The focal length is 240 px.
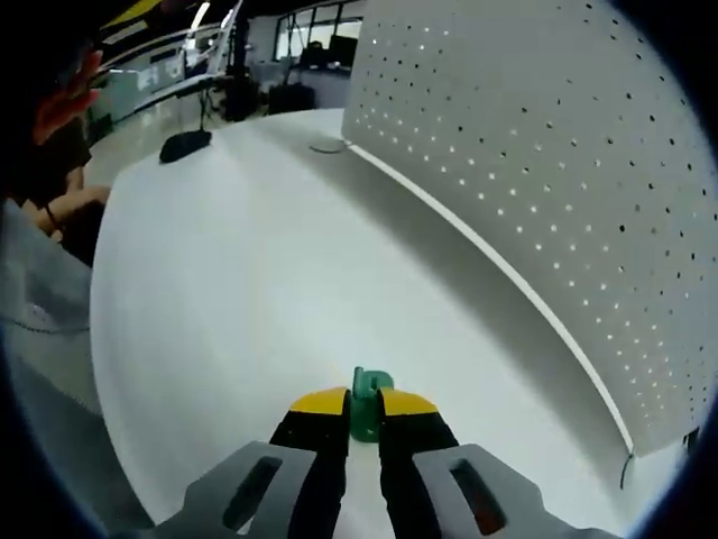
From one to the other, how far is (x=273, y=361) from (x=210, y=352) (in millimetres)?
44

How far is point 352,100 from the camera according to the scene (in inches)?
10.76

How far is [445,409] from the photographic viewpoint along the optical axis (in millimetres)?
132

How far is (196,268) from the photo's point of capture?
0.523 ft

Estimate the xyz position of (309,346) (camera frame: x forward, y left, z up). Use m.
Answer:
(0.144, 0.034, -0.043)

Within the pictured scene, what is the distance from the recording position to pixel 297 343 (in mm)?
144

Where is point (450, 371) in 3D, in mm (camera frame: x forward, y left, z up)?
(149, -61, -65)

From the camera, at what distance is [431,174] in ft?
0.807

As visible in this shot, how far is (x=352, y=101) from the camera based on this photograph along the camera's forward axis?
275 mm

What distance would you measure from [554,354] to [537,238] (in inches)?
4.58

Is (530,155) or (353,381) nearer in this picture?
(353,381)

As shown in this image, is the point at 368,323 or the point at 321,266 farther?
the point at 321,266

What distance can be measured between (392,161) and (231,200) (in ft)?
0.660

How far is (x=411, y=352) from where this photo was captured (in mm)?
154

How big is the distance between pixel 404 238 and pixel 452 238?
5.7cm

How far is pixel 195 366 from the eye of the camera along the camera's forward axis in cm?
11.7

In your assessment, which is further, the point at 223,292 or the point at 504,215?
the point at 504,215

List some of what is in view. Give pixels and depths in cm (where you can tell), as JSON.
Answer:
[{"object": "green hook", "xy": [370, 389]}, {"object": "pegboard", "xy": [539, 168], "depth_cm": 14.8}, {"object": "small round disc", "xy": [328, 146], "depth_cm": 32.1}, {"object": "table", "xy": [247, 281], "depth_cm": 16.3}]
